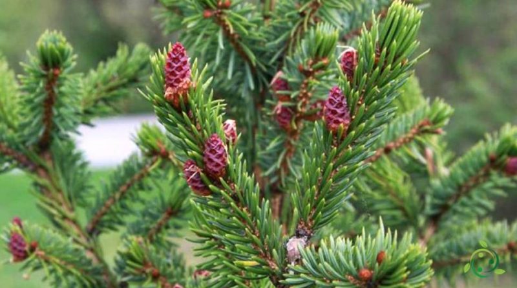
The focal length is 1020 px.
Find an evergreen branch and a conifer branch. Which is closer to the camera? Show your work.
Evergreen branch: at (225, 189), depth ≈ 36.6 cm
Conifer branch: at (49, 105), depth ≈ 48.4 cm
Compare the depths: 36.6 < 48.4
Closer: evergreen branch
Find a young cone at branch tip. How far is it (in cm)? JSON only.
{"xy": [177, 76], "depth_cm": 35.5}
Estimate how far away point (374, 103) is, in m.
0.358
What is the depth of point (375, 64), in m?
0.357
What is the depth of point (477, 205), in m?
0.550
